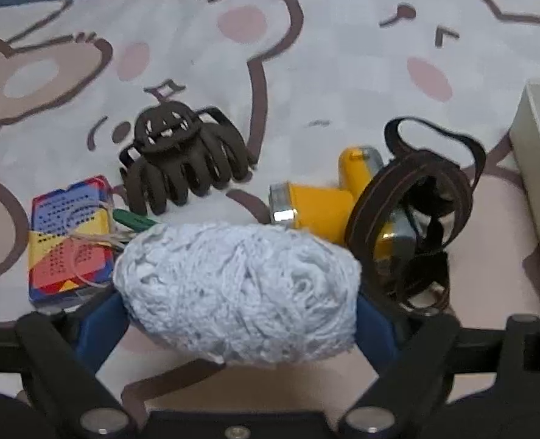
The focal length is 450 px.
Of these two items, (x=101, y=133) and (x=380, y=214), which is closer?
(x=380, y=214)

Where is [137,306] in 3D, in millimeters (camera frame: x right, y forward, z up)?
(-35, 116, -24)

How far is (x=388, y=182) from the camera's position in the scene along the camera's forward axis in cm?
21.1

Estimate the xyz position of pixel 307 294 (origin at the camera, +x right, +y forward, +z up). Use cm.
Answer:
(0.9, 11.2, -1.9)

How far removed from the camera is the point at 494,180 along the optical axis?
0.898 ft

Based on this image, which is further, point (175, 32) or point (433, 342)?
point (175, 32)

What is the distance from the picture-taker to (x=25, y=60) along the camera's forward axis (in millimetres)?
392

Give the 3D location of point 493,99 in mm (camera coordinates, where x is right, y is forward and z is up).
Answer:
(174, 311, 88)

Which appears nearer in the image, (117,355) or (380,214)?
(380,214)

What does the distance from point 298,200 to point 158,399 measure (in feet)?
0.412

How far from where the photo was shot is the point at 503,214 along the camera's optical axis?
0.850 ft

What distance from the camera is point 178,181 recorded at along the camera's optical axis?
0.274 meters

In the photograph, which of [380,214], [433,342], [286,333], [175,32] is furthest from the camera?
[175,32]

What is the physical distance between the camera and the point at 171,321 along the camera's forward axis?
0.114 meters

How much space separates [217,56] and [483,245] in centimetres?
25.5

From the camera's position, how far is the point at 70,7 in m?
0.424

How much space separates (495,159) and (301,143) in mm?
137

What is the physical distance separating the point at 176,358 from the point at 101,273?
0.066 m

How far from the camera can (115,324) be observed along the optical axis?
0.376 ft

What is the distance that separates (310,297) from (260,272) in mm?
14

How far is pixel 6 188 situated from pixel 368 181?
0.269 metres

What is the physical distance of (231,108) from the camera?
0.333 m

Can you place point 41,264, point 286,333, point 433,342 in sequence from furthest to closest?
point 41,264 > point 286,333 > point 433,342
